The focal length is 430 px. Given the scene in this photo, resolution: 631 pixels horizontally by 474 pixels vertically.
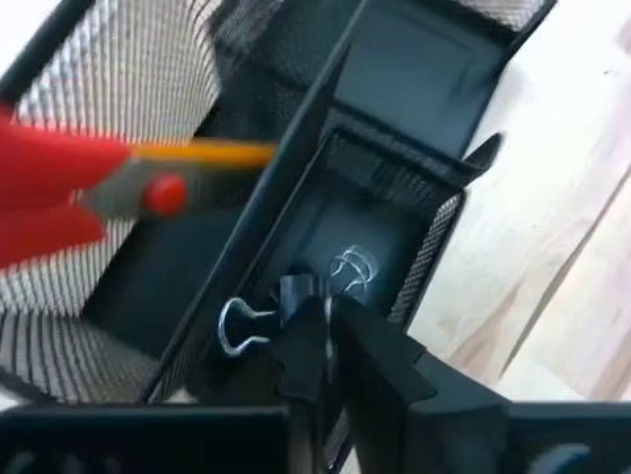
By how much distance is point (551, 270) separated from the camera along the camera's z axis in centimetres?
19.1

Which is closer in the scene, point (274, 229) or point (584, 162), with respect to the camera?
point (274, 229)

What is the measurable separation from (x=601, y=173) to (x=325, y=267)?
0.139 metres

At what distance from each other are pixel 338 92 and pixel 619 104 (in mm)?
139

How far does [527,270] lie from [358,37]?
13.5 cm

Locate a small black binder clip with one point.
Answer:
(291,306)

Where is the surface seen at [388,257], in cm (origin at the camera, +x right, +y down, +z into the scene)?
(3.1, 0.9, 18.3)

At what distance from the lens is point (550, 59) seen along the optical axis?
0.218m

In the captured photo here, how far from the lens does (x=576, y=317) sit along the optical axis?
186 mm

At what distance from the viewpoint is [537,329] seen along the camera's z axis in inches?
7.23

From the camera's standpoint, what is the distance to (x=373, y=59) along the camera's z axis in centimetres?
20.8

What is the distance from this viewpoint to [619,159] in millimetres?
208

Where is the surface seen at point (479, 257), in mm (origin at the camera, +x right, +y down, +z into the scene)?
(71, 9, 189)

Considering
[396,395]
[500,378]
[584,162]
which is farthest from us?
[584,162]

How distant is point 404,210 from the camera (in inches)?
7.48

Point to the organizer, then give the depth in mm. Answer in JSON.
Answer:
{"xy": [420, 250], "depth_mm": 184}

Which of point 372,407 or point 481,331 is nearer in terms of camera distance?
point 372,407

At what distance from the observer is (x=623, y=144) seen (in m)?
0.210
